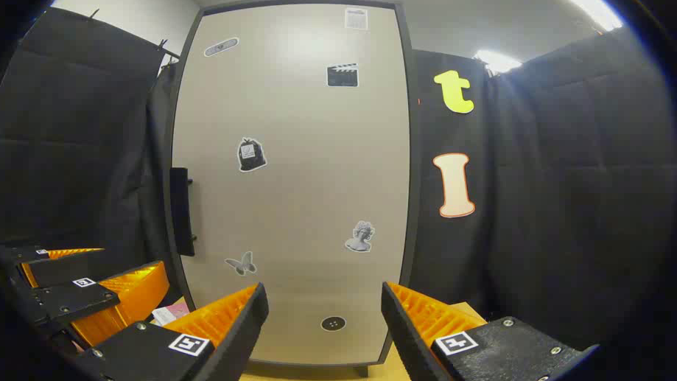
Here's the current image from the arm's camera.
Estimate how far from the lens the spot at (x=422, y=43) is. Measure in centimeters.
122.9 cm.
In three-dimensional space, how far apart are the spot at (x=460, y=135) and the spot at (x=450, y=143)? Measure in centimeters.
7.2 cm or so.
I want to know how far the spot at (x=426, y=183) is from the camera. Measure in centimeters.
Estimated at 113.5 cm.
